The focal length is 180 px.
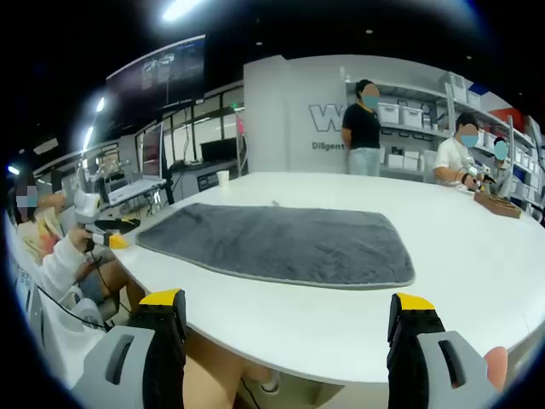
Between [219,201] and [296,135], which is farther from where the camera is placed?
[296,135]

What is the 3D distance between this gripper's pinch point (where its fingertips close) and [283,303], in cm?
13.9

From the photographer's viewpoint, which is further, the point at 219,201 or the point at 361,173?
the point at 361,173

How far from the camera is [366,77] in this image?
2008 mm

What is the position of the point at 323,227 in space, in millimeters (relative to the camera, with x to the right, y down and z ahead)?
(107, 37, 457)

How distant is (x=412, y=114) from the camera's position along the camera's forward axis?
1.532 m

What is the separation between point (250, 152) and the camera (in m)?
2.964

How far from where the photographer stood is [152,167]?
635 mm

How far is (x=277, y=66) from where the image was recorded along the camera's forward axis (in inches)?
89.99

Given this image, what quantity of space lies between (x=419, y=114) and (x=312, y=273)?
2.432m

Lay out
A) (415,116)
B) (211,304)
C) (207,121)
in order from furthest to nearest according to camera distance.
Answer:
(207,121)
(415,116)
(211,304)

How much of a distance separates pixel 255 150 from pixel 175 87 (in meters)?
2.483

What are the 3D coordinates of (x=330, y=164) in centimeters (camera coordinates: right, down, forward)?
(79.1, -78.8, 276.0)

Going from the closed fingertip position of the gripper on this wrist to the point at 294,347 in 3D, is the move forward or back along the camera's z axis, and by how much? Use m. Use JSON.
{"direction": "forward", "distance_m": 0.044}

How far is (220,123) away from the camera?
11.591 ft

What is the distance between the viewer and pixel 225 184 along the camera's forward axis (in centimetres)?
99.6

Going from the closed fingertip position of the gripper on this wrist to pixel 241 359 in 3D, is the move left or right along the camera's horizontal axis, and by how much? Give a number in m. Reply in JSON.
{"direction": "left", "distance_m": 0.063}

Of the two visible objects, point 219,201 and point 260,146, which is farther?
point 260,146

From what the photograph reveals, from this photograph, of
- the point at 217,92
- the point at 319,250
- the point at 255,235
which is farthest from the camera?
the point at 217,92

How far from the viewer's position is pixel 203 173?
2.351 meters

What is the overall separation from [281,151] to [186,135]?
283.2 cm

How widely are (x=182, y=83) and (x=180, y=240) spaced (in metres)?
0.635

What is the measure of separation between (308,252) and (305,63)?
3.218 metres

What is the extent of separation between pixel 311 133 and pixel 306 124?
0.166 meters

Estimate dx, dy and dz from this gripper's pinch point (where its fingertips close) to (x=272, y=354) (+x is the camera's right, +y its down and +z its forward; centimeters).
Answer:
(-2.3, 11.1, 3.5)

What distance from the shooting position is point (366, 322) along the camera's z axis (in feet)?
0.626

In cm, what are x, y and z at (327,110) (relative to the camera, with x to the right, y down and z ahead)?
(72.1, -162.3, 245.6)
